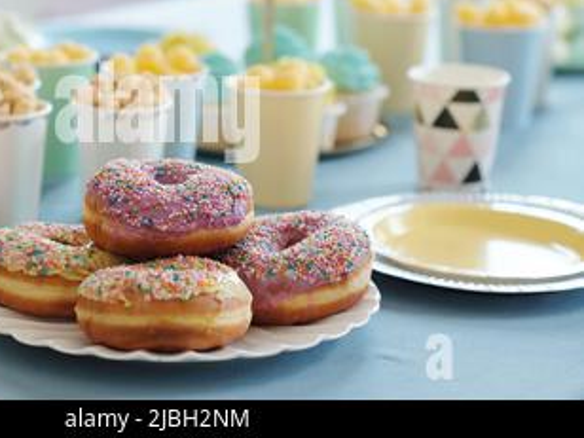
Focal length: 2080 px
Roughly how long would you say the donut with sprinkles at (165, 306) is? 9.1 centimeters end to end.
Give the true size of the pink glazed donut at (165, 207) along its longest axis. 9.2 centimeters, roughly.
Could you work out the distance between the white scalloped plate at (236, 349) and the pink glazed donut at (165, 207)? Close to 8.6 centimeters.
